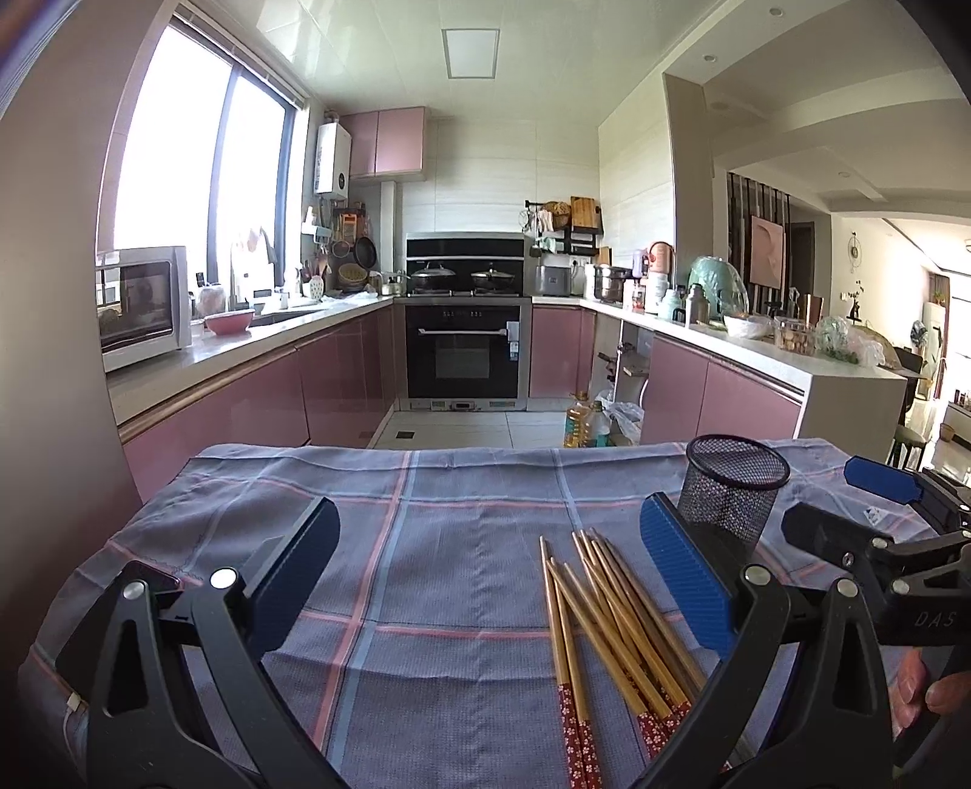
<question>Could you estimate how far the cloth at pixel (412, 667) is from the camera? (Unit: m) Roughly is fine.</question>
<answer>0.17</answer>
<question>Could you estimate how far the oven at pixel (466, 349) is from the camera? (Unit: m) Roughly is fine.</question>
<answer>2.45</answer>
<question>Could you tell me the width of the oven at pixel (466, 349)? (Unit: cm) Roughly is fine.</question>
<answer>81</answer>
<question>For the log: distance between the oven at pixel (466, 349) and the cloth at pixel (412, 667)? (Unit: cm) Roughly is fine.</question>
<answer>233</answer>
